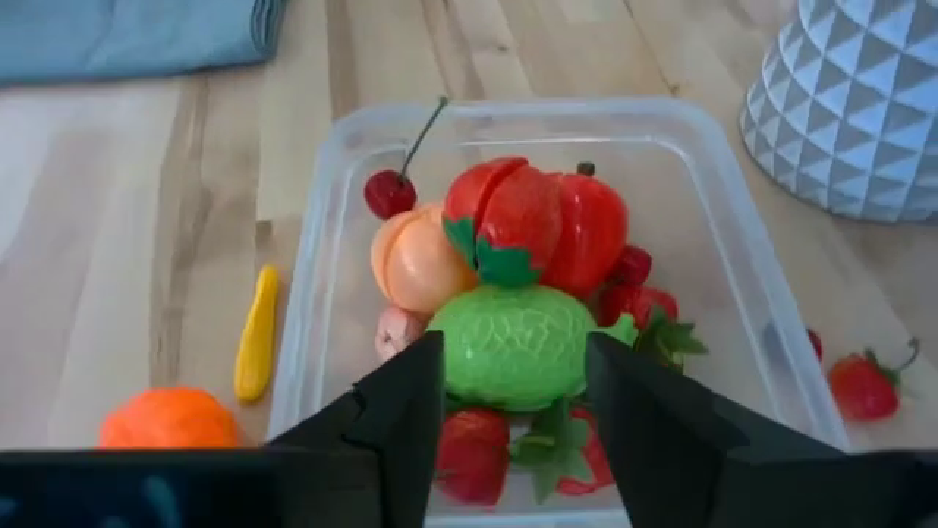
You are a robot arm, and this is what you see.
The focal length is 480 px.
Right or left: which way to slide the gripper toward the tupperware at column 333, row 279?
1. right 2. left
2

Estimate the camera's range to the tupperware at column 333, row 279.
1. 18.5 inches 2. 35.6 inches 3. 5.0 inches 4. 9.6 inches
4

